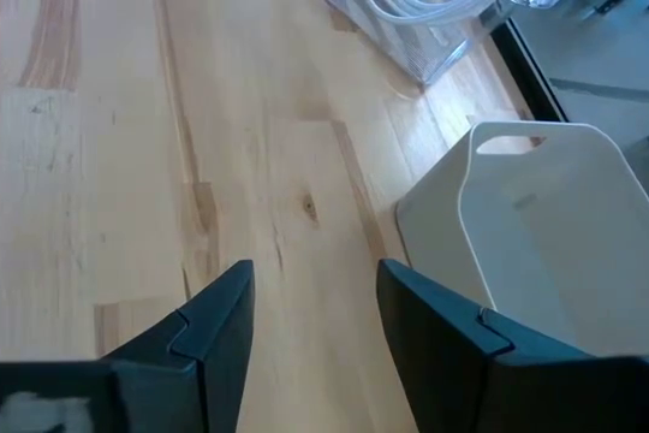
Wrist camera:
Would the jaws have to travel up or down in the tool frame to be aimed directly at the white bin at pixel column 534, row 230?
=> Down
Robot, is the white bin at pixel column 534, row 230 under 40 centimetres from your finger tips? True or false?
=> True
